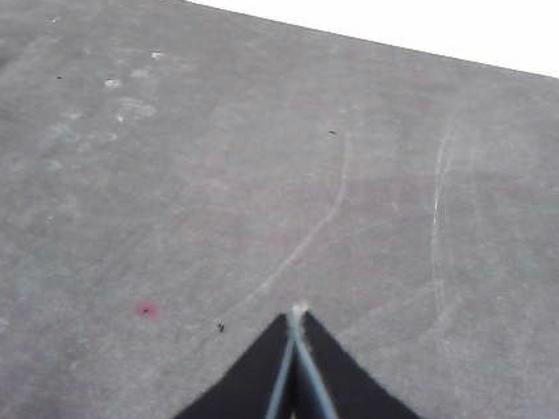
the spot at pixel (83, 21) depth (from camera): 60.0 cm
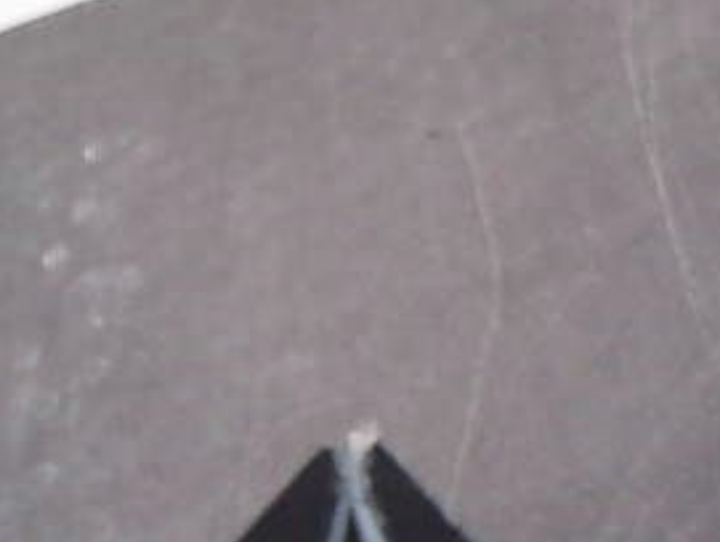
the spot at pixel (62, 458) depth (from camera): 45.8 cm
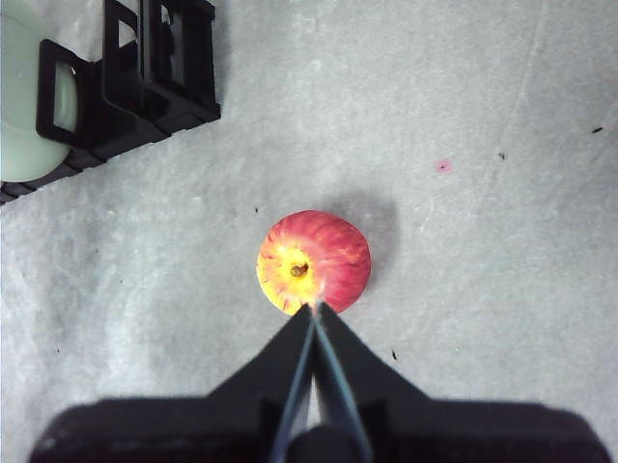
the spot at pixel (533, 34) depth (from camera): 28.2 cm
